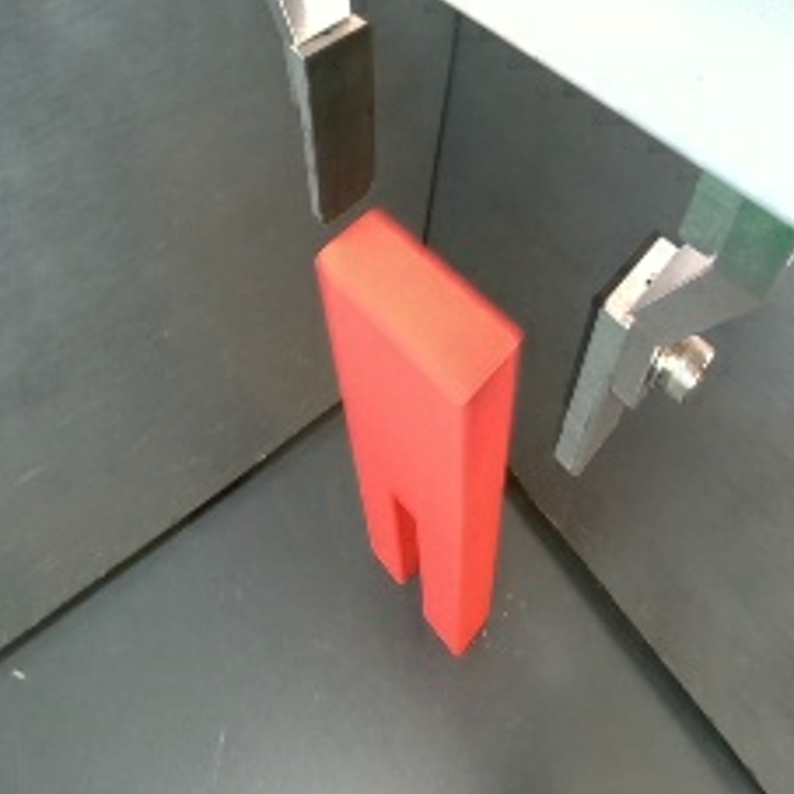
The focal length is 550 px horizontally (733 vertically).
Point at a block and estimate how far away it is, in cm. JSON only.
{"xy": [428, 365], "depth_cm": 15.1}
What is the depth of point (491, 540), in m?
0.21
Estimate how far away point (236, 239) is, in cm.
29.7
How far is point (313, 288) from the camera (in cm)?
31.6
